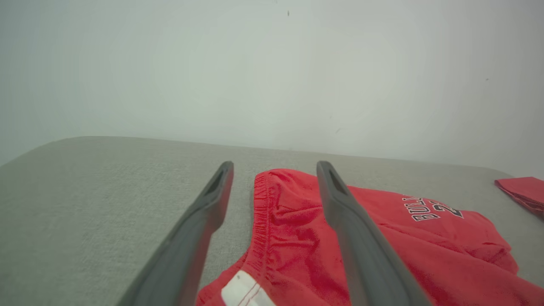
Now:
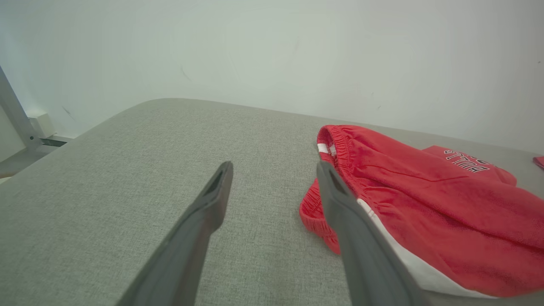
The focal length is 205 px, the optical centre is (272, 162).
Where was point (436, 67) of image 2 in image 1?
[389, 94]
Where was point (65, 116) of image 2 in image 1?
out of view
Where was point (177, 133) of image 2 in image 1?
[65, 208]
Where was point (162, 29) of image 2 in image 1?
[73, 48]
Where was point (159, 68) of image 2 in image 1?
[72, 95]
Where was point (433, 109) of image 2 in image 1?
[389, 134]
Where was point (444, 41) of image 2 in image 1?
[396, 68]
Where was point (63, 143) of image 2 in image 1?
out of view
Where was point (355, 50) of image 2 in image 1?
[309, 76]
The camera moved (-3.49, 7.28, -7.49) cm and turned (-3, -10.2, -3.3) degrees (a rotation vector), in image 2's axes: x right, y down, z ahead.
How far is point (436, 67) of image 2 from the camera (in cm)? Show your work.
In image 1: (389, 94)
Lens distortion: too large to triangulate
Depth ~ 53.9 cm
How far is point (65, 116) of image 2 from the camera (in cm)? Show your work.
In image 1: out of view, so can't triangulate
Depth ~ 68.4 cm
